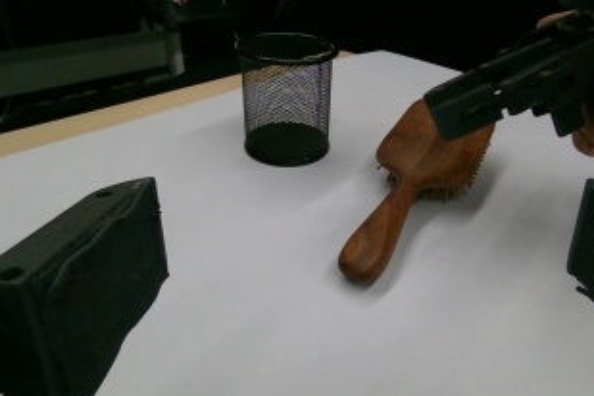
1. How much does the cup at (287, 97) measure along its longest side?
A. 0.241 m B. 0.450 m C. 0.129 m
C. 0.129 m
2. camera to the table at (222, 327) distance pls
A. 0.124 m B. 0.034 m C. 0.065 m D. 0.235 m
D. 0.235 m
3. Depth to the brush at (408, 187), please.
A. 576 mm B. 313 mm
B. 313 mm
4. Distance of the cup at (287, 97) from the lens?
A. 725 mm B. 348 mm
B. 348 mm
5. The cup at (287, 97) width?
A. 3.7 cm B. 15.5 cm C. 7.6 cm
C. 7.6 cm
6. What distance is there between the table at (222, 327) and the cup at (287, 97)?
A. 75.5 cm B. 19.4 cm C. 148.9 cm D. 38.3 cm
B. 19.4 cm
